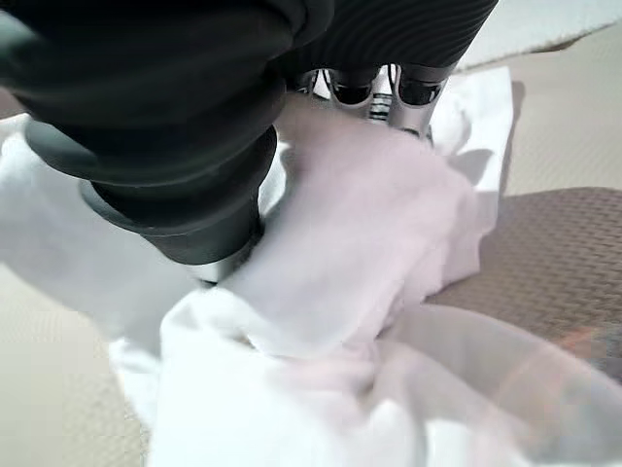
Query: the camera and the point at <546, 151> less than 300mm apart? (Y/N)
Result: Y
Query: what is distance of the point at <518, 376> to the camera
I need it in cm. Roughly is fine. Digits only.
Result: 10
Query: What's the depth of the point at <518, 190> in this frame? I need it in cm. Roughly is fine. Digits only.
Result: 15
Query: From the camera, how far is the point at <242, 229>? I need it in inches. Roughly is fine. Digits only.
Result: 3
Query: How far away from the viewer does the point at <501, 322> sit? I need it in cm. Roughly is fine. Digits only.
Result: 10
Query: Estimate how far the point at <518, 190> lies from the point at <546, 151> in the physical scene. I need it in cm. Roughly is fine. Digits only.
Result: 4
